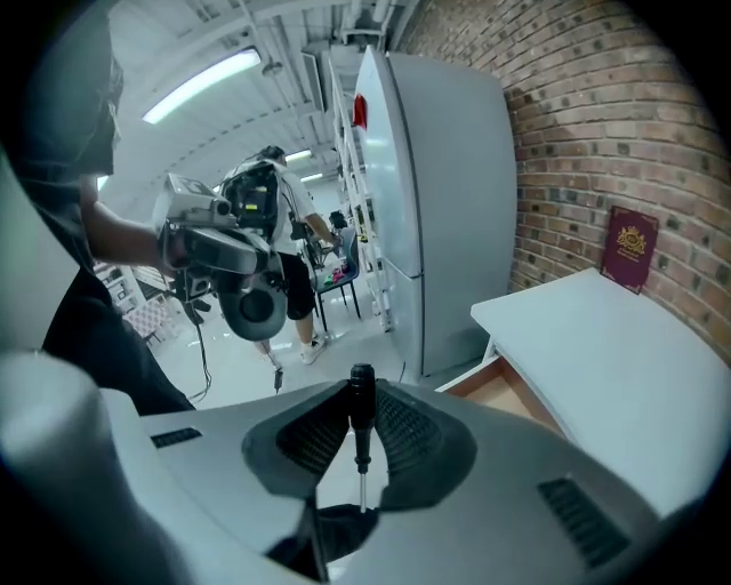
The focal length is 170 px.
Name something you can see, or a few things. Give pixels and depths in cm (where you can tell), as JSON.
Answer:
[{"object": "drawer", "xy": [503, 393], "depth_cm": 33.1}, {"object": "dark red book", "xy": [629, 247]}, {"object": "tall grey fridge", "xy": [447, 193], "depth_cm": 49.9}, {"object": "black-handled screwdriver", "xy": [361, 417], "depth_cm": 10.2}, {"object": "person", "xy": [286, 234]}]

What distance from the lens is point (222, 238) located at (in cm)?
14.2

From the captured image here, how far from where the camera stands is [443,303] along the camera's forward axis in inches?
27.41

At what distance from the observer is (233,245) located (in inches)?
5.59

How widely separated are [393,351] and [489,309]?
38.73 inches

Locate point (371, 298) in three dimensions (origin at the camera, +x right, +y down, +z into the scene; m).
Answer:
(0.090, 0.043, 1.839)

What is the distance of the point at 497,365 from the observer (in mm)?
341

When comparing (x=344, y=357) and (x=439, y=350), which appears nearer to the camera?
(x=439, y=350)

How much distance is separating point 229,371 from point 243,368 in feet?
0.587

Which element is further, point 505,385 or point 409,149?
point 409,149

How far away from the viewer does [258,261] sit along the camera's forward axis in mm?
153

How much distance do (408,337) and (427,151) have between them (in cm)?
80.8

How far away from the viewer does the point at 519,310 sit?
0.272 meters

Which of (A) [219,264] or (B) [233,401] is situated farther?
(B) [233,401]

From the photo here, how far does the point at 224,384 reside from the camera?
46.12 inches

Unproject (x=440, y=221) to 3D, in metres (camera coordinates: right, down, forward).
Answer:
(0.264, -0.253, 0.539)

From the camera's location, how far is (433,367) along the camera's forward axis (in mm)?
892

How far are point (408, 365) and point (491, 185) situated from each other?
1017 millimetres
